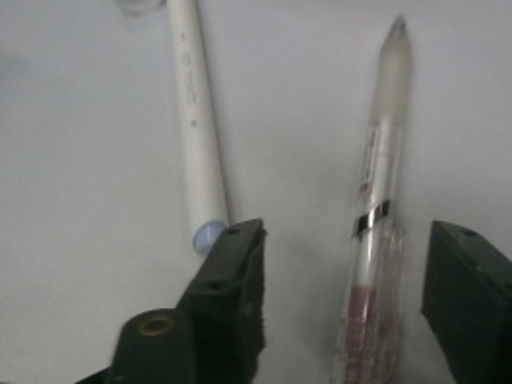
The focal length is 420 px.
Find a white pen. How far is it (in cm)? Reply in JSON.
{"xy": [200, 144], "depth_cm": 14.7}
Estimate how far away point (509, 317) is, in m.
0.068
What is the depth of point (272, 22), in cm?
18.4
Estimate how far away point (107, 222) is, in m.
0.151
